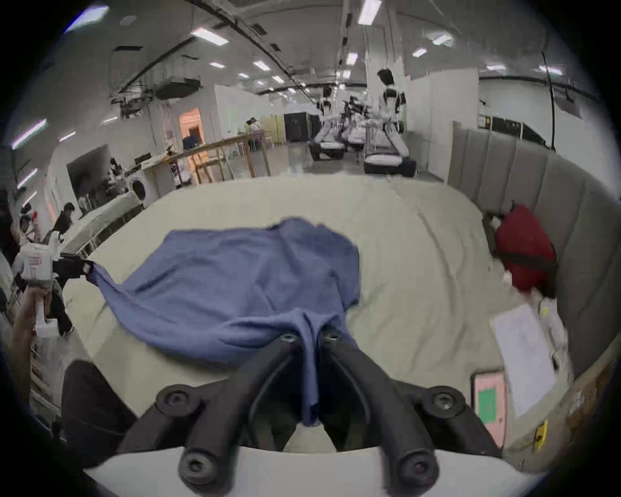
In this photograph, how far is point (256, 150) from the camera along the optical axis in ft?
19.07

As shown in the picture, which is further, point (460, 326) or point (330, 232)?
point (330, 232)

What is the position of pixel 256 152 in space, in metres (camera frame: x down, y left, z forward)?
(-3.339, 1.853, 5.613)

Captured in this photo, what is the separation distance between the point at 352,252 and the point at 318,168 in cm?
302.7

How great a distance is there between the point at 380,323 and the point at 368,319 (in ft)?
0.07

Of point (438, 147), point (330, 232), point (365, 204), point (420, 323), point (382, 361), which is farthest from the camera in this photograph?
point (438, 147)

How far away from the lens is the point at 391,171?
2.03 metres

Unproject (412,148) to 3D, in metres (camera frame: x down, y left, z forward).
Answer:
(-1.910, -1.942, 2.802)

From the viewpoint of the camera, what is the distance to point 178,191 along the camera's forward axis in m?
1.14

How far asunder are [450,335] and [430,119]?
3315 mm

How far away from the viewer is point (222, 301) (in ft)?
1.02

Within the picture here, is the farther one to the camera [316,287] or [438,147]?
[438,147]

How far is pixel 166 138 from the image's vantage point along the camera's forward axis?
4.86 meters

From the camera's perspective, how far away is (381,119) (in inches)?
70.44

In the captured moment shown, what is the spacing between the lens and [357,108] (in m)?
1.69

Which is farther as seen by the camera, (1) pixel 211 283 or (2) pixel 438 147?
(2) pixel 438 147

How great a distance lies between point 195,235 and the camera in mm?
528

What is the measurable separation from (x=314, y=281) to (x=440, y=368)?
0.26 meters

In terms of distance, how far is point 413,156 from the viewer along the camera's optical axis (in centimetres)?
285.2

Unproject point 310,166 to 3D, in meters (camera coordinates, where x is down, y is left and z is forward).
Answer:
(-1.566, -0.007, 3.250)

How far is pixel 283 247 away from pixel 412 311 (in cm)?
30.5

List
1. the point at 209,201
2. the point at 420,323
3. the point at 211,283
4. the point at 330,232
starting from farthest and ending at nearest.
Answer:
the point at 209,201, the point at 330,232, the point at 211,283, the point at 420,323

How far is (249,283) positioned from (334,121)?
3.68 m
